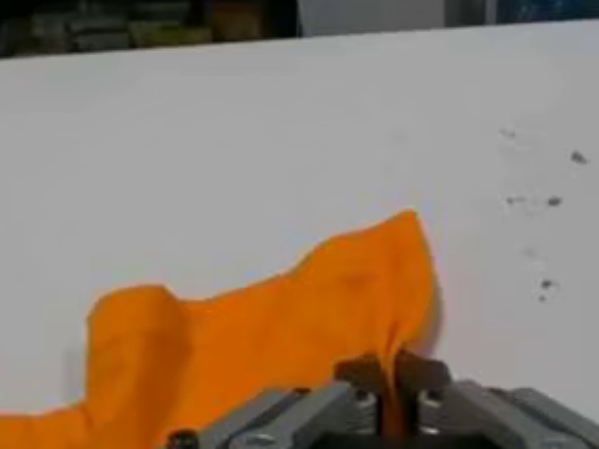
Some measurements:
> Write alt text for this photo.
A gripper pinches a piece of bright fabric above a pale, marked surface.
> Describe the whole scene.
A gripper at the bottom of the view is holding a crumpled orange cloth over a white surface. The surface has a few dark marks on the right. Blurry, darker objects are visible beyond its far edge.
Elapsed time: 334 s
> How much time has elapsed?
The elapsed time is 334 s.
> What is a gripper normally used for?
Grasping and holding objects
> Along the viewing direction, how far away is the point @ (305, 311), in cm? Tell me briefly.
The point @ (305, 311) appears at a camera distance of 25.5 cm.
